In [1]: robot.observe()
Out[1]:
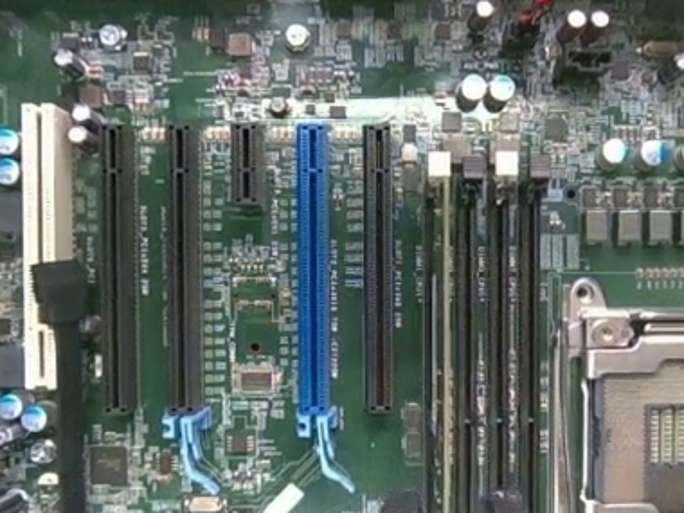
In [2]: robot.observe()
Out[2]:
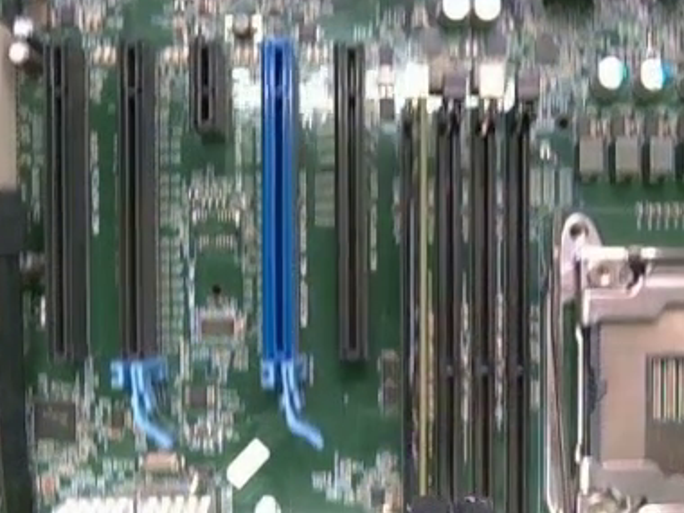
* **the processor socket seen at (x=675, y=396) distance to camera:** 20.0 cm
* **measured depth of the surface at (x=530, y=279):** 20.4 cm
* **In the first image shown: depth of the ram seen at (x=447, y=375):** 22.4 cm
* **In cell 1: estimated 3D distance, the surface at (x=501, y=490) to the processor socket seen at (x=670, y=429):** 5.9 cm
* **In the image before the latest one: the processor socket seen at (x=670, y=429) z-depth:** 22.0 cm
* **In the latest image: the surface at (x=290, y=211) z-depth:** 20.6 cm
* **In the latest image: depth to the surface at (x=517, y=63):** 20.9 cm
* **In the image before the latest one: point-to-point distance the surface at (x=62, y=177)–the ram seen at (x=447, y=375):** 13.4 cm
